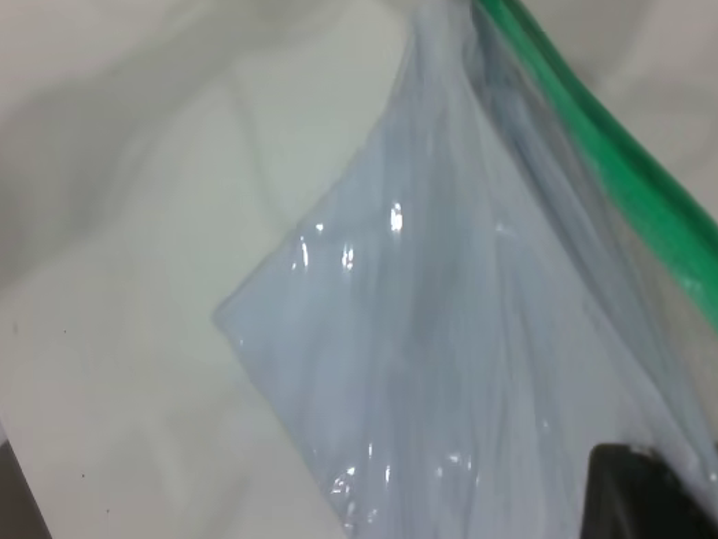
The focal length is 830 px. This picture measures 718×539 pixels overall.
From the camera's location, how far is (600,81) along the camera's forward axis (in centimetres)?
36.6

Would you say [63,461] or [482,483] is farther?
[63,461]

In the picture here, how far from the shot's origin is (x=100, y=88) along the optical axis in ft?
1.669

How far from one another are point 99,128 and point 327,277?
19.9 centimetres

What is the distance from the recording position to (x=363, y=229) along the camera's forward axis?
1.267 feet

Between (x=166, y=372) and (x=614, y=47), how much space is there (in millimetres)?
264

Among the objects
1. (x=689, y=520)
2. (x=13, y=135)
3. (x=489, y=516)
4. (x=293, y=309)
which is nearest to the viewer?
(x=689, y=520)

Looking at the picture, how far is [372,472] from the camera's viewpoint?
1.170ft

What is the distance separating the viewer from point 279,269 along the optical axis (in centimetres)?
40.8

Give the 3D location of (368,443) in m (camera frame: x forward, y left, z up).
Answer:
(0.361, -0.004, -0.076)

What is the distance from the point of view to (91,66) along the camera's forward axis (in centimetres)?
51.8

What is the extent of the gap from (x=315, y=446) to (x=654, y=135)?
0.197 meters

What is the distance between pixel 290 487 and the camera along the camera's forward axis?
0.380 m

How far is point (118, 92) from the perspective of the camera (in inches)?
19.73

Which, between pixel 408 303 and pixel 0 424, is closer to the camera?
pixel 408 303

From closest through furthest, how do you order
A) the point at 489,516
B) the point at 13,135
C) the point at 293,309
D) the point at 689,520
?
the point at 689,520 → the point at 489,516 → the point at 293,309 → the point at 13,135

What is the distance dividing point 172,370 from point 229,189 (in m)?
0.100

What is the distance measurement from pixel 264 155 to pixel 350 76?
6.1 cm

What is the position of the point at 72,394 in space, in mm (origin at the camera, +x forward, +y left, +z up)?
(453, 157, -68)

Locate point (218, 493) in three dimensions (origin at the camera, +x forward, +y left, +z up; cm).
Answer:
(39.7, 6.7, -10.7)

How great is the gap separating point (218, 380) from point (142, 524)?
0.080 metres

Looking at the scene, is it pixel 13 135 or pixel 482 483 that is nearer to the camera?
pixel 482 483

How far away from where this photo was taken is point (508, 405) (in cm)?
32.4
